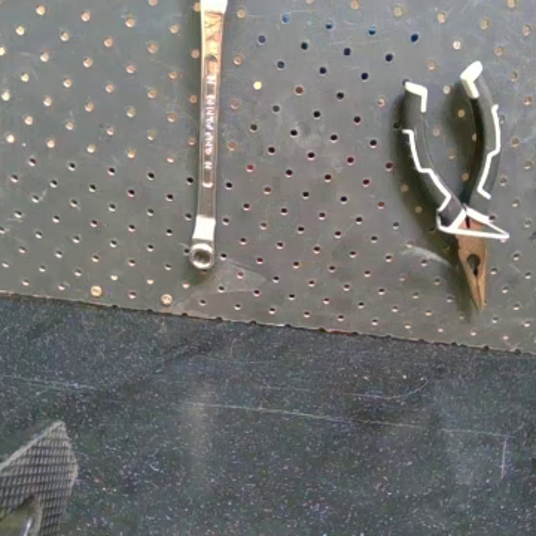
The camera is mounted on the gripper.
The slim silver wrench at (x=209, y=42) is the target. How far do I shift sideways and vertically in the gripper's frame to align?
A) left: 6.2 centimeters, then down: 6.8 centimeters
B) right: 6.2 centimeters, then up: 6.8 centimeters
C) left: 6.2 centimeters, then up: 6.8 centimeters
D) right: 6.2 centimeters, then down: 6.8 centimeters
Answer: C
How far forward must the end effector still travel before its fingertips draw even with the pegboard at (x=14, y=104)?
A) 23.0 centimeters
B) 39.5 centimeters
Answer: A
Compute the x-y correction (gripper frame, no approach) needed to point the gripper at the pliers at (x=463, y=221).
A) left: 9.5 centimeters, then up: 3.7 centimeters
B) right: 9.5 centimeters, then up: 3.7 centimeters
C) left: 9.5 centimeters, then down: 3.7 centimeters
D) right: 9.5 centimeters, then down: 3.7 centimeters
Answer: D
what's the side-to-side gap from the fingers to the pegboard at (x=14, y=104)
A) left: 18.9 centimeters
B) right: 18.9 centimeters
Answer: A
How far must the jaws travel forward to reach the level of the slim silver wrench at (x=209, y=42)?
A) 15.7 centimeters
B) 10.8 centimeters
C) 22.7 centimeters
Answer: C
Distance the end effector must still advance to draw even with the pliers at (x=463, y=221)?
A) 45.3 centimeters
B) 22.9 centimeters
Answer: B
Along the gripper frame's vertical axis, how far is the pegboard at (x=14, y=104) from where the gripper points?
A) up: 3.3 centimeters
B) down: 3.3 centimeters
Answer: A
